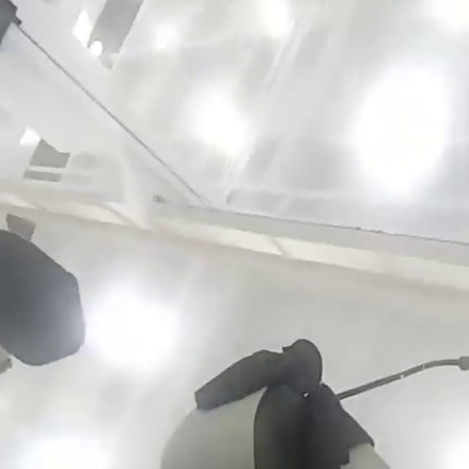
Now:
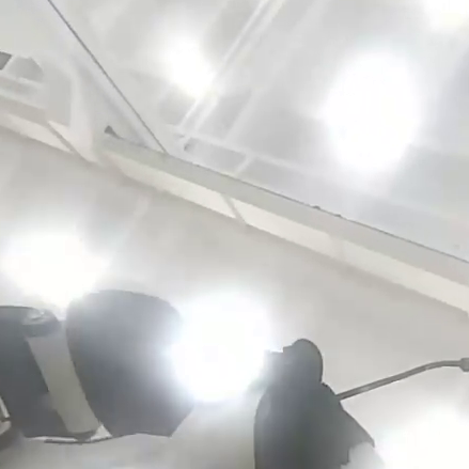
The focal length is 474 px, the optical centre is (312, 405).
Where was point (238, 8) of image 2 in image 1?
[259, 61]
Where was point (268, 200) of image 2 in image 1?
[310, 230]
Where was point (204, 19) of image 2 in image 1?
[230, 80]
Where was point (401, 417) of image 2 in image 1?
out of view
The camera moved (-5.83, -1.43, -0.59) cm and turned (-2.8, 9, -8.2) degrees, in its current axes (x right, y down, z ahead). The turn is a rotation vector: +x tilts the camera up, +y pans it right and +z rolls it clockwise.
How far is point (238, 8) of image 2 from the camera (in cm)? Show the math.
In image 1: (259, 61)
Lens distortion: small
With the camera's turn undone = (259, 61) rotated by (2.8, -9, 8.2) degrees = (234, 6)
Shift in x = 234 - 238 = -4 px, too small to triangulate
Estimated depth ≈ 467.8 cm
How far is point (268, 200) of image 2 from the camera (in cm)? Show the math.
In image 1: (310, 230)
Lens distortion: small
With the camera's turn undone = (310, 230) rotated by (2.8, -9, 8.2) degrees = (262, 198)
Shift in x = 262 - 268 = -6 px, too small to triangulate
Estimated depth ≈ 424.1 cm
